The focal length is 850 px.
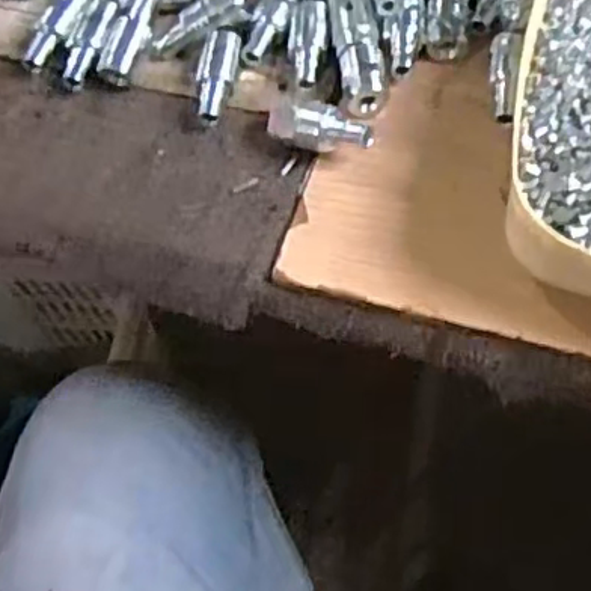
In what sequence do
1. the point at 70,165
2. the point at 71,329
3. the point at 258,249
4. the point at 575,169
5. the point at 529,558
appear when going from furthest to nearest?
1. the point at 529,558
2. the point at 71,329
3. the point at 70,165
4. the point at 258,249
5. the point at 575,169

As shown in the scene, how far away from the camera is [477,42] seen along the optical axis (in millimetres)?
430

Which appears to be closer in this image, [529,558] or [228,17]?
[228,17]

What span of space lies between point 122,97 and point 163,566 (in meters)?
0.245

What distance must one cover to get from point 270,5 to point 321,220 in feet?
0.448

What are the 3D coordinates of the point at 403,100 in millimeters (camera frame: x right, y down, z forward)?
(54, -99, 419)

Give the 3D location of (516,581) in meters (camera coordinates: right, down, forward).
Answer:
(0.210, 0.266, 0.835)

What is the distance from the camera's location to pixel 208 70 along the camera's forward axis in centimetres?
42.9

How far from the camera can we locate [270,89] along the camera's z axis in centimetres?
43.8

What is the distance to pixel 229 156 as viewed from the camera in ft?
1.378

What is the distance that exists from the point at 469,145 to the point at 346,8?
0.331 ft

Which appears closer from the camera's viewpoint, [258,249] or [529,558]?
[258,249]

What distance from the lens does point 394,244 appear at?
0.383 m

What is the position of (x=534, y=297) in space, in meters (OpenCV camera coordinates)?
(0.103, 0.001, 0.365)

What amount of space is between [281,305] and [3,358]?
1.873ft

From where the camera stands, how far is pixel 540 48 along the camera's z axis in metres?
0.378

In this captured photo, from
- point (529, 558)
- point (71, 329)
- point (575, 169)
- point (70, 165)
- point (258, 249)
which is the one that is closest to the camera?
point (575, 169)

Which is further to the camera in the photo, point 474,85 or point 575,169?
point 474,85

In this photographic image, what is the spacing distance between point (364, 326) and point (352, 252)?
0.109 ft

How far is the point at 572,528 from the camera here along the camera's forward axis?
829 millimetres

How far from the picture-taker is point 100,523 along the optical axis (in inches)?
18.64

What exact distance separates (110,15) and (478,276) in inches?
9.53

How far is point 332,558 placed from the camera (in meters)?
0.897
